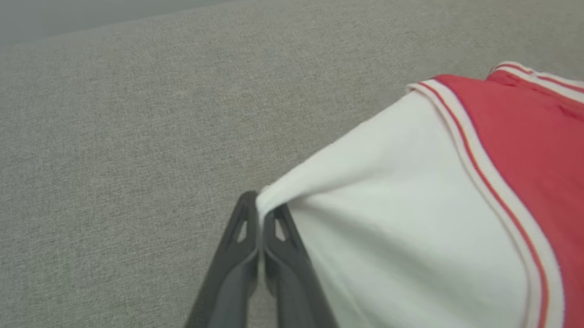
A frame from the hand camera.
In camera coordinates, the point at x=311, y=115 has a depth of 23.8 cm.
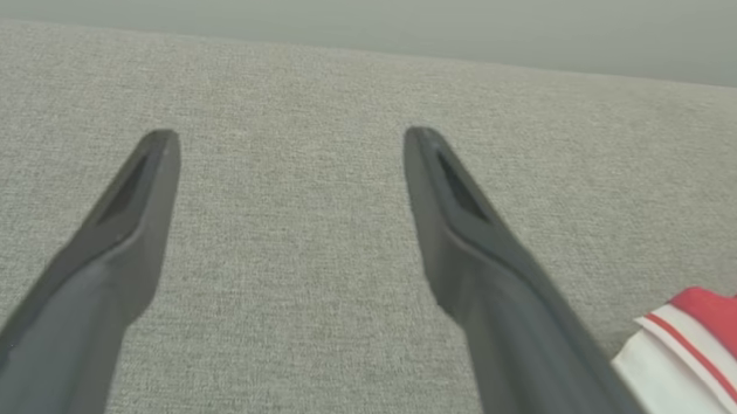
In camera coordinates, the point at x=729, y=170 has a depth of 40.0 cm.
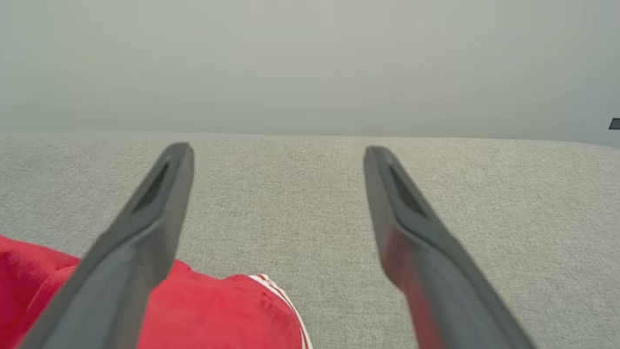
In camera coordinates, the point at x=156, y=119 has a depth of 74.8 cm.
